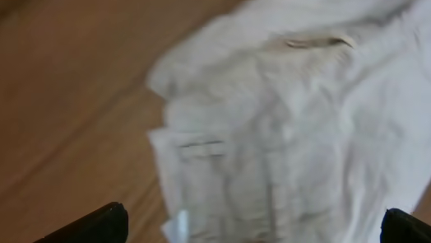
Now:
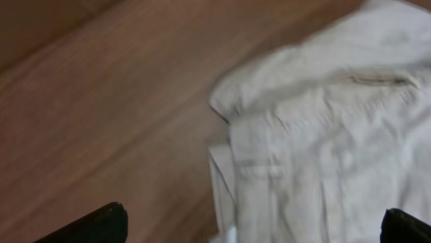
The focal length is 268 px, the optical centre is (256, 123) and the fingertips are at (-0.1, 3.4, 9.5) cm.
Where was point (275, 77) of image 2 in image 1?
[210, 50]
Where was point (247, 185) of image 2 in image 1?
[190, 167]
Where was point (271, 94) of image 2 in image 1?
[207, 69]
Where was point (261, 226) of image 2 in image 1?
[208, 207]
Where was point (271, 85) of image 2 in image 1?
[207, 59]
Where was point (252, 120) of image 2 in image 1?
[187, 100]
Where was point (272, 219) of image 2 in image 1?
[219, 199]
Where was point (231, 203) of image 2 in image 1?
[179, 187]
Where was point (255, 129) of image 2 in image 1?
[191, 109]
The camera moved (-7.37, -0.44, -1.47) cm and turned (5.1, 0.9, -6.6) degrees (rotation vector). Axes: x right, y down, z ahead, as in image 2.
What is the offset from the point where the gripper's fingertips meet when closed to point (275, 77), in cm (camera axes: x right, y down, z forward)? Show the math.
Same point in image 1: (210, 50)
Lens distortion: small
Corrected for the turn = (210, 50) rotated by (-5.1, -0.9, 6.6) degrees = (214, 70)
Parallax in x = 214 - 275 = -61 px
Pixels from centre = 214 - 256 = -42 px
Depth = (focal length * move right - pixels from centre * move ahead) / parallax = (268 * (-7.37) - (-42) * (-1.47)) / (-61) = (-1975.16 - 61.74) / (-61) = -2036.9 / (-61) = 33.4 cm
Right of the camera = (x - centre x) * depth / focal length = (275 - 256) * 33.4 / 268 = 2.4 cm
Down from the camera = (y - centre y) * depth / focal length = (77 - 123) * 33.4 / 268 = -5.7 cm
Offset = (right, down, depth) - fingertips = (2.4, -5.7, 33.4) - (-0.1, 3.4, 9.5) = (2.5, -9.1, 23.9) cm
Would closing now pinch that exact spot? no
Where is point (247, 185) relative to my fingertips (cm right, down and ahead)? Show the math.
Same point in image 1: (190, 167)
Lens distortion: small
Corrected for the turn = (190, 167) rotated by (-5.1, -0.9, 6.6) degrees = (178, 184)
Parallax in x = 178 - 247 = -69 px
Pixels from centre = 178 - 256 = -78 px
Depth = (focal length * move right - pixels from centre * move ahead) / parallax = (268 * (-7.37) - (-78) * (-1.47)) / (-69) = (-1975.16 - 114.66) / (-69) = -2089.82 / (-69) = 30.3 cm
Right of the camera = (x - centre x) * depth / focal length = (247 - 256) * 30.3 / 268 = -1.0 cm
Down from the camera = (y - centre y) * depth / focal length = (185 - 123) * 30.3 / 268 = 7.0 cm
Offset = (right, down, depth) - fingertips = (-1.0, 7.0, 30.3) - (-0.1, 3.4, 9.5) = (-0.9, 3.6, 20.8) cm
Would closing now pinch that exact spot? no
